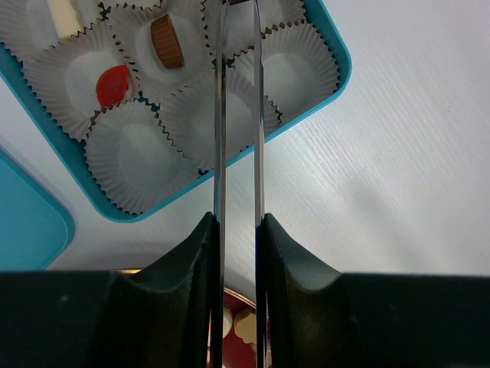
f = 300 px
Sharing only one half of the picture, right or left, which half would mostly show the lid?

Left.

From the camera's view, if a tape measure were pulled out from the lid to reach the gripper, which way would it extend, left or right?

Right.

